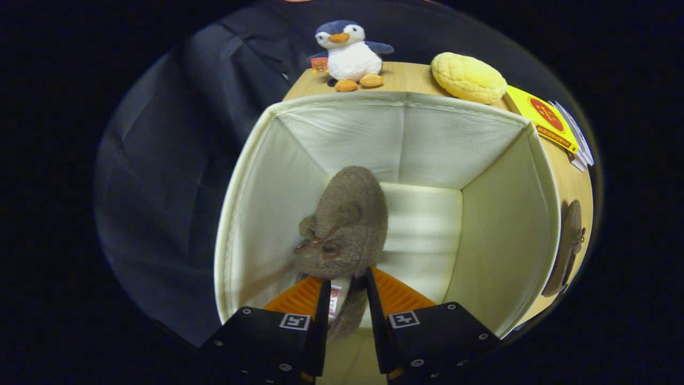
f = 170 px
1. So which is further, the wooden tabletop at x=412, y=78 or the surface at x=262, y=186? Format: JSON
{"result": "wooden tabletop at x=412, y=78"}
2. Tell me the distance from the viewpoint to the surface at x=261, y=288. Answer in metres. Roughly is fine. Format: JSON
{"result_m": 0.12}
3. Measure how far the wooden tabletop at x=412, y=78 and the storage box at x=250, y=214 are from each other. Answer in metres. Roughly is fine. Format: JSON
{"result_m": 0.45}
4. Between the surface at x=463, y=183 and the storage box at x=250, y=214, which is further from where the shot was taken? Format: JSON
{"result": "surface at x=463, y=183"}
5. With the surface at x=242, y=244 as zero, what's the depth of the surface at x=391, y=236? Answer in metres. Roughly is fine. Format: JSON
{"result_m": 0.11}
